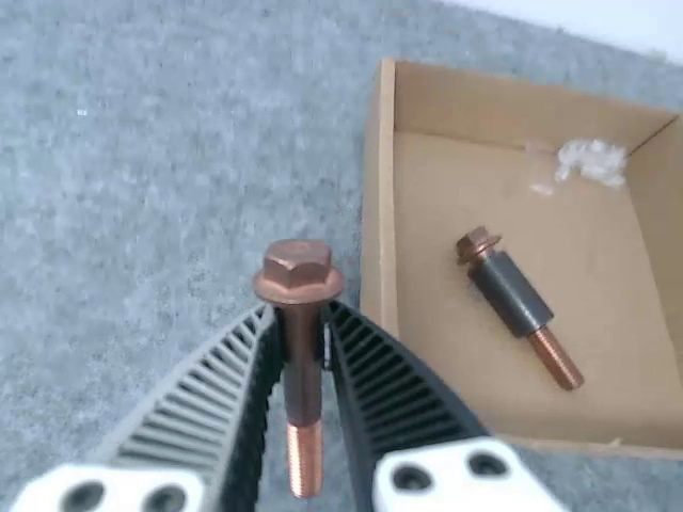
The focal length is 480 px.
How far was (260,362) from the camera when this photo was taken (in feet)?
0.33

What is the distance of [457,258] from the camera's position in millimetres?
291

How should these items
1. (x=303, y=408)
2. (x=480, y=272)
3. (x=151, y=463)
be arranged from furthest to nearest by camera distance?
1. (x=480, y=272)
2. (x=303, y=408)
3. (x=151, y=463)

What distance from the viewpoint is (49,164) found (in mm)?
273

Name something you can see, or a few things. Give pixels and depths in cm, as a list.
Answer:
- copper bolt (296, 352): 11.7 cm

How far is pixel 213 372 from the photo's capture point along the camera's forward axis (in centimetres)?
9.6

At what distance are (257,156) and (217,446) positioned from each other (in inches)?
9.53

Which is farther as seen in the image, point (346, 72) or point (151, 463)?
point (346, 72)

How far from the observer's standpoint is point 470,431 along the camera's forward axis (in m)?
0.08

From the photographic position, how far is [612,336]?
295 mm

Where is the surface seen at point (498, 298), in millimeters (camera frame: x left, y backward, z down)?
(-92, -268, 25)

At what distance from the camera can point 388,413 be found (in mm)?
88

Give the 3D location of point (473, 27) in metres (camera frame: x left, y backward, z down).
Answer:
(-0.111, -0.383, -0.178)

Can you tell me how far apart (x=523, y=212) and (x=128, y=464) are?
0.955ft

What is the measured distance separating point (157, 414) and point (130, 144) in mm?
238

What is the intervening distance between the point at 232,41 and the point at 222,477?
0.31 meters

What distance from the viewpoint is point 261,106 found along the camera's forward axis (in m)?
0.32

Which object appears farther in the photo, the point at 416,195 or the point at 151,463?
the point at 416,195
